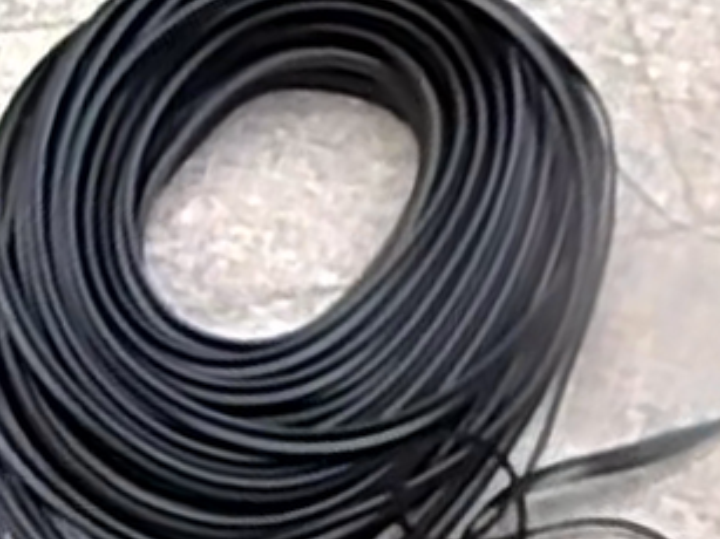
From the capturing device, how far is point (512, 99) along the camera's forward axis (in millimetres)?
1403

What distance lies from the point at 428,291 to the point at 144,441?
248 mm

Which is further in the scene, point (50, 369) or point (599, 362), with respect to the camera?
point (599, 362)

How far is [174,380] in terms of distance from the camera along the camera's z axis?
50.28 inches

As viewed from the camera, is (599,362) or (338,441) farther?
(599,362)

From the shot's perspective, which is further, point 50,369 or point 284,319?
point 284,319

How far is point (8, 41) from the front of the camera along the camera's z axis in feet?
4.92

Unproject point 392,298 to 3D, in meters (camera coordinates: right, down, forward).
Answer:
(0.025, 0.023, 1.326)

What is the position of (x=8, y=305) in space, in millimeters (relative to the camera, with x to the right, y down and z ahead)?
(-264, 27, 1285)

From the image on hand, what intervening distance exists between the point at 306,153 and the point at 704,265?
35.3 centimetres

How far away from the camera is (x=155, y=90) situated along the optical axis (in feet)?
4.59

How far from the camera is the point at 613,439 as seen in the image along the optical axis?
1400 mm

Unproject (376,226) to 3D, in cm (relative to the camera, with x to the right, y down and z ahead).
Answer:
(1.4, -3.7, 146.3)

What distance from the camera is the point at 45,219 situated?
1316mm

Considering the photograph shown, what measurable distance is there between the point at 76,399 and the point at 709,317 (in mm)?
538

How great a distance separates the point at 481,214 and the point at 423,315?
106 millimetres

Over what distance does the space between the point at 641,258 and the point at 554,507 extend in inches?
9.40

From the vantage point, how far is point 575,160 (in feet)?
4.69

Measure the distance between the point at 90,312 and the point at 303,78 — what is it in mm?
321

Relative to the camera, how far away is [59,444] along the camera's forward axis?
1.29m

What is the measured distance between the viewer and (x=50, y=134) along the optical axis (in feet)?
4.45
